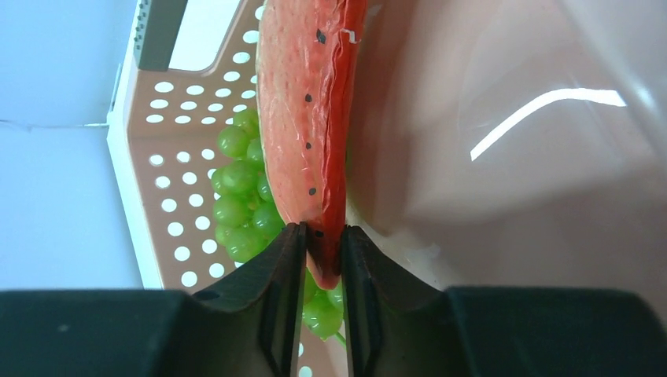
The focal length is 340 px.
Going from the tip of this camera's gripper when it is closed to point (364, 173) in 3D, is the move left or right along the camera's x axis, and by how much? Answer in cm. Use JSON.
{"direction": "right", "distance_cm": 2.0}

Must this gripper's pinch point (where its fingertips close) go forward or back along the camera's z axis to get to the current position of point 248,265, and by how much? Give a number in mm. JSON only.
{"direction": "back", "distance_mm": 55}

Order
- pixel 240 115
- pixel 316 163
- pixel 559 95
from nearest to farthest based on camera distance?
pixel 559 95 < pixel 316 163 < pixel 240 115

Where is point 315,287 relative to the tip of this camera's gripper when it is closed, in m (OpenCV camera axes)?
(-0.004, 0.030, 0.015)

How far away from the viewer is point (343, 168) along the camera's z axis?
0.127m

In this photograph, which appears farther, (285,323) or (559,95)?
(559,95)

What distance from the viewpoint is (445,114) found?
0.433 feet

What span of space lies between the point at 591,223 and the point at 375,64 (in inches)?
4.04

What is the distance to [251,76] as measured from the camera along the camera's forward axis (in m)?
0.189

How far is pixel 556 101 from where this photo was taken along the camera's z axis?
0.339 ft

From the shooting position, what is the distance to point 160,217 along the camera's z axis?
0.199 meters

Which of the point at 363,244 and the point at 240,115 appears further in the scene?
the point at 240,115

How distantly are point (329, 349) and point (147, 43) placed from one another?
7.73 inches

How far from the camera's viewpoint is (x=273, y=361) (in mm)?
66

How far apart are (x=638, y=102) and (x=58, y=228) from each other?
2.669 feet

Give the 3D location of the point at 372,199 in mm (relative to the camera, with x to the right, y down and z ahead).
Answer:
(20, 6, 168)

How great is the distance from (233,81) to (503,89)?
0.136 m

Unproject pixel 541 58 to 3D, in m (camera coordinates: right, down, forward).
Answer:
(0.065, -0.040, 0.105)

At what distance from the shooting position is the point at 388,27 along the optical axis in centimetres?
14.5

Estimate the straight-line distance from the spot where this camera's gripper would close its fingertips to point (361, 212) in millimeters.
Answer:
32

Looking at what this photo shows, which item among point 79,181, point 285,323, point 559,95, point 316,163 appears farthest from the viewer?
point 79,181

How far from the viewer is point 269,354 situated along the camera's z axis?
0.204ft

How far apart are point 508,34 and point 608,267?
0.257 feet

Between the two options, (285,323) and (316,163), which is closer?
(285,323)

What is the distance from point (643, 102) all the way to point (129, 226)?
0.803 meters

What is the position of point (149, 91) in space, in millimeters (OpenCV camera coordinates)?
(-94, -50, 175)

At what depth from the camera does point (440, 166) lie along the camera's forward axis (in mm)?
137
